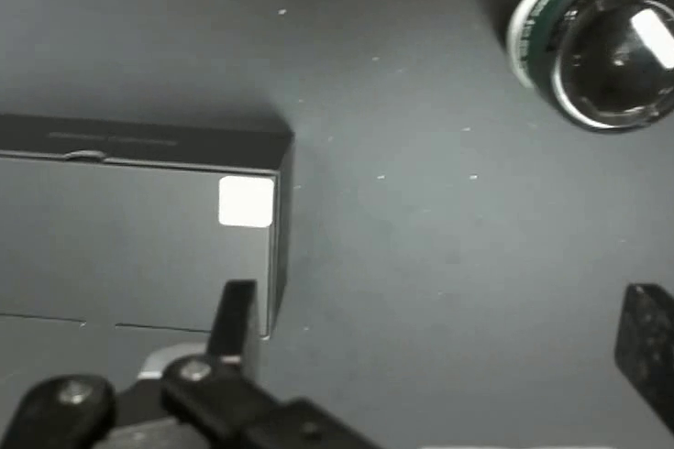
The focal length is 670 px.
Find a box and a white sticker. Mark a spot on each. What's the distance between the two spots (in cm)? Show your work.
Box: pixel (90, 237), depth: about 36.6 cm
White sticker: pixel (247, 201), depth: about 35.0 cm
Difference in the image plane: about 8.9 cm
Depth difference = 36.6 - 35.0 = 1.6 cm
Total distance = sqrt(difference in the image plane^2 + depth difference^2) = sqrt(8.9^2 + 1.6^2) = 9.0 cm
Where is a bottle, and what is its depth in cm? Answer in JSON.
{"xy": [630, 52], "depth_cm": 25.4}
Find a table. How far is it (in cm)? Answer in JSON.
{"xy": [443, 264], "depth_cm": 44.0}
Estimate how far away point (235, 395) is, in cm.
10.7
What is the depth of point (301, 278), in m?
0.452
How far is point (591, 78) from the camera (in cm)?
26.1
